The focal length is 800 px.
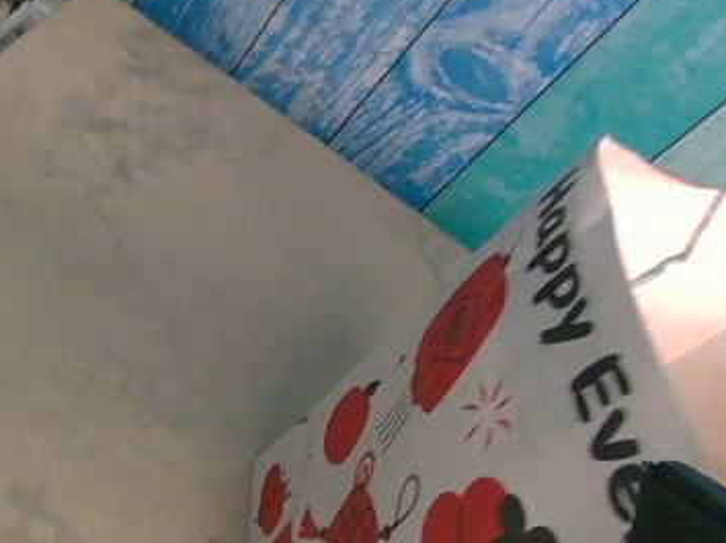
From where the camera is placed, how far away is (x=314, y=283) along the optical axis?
53.7 centimetres

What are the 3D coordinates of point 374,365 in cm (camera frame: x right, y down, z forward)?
(0.4, 4.0, 34.7)

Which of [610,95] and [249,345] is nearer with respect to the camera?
[249,345]

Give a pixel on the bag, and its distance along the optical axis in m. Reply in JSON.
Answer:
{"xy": [505, 457], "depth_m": 0.244}

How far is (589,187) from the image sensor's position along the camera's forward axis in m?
0.25

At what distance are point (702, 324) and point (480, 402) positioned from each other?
5.01 inches

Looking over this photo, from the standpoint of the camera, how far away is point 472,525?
0.817 ft

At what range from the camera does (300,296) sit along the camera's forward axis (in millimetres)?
523

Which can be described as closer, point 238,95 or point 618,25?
point 618,25

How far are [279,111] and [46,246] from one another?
0.876 ft

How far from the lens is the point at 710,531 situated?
85mm

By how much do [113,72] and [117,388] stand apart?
241 mm

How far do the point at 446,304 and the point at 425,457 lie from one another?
59 mm

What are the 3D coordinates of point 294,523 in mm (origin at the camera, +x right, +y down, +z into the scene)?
(-31, 111, 357)

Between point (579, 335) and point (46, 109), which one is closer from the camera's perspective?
point (579, 335)

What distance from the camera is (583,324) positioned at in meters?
0.23

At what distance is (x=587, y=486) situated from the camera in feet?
0.71

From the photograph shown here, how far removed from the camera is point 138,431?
401 mm
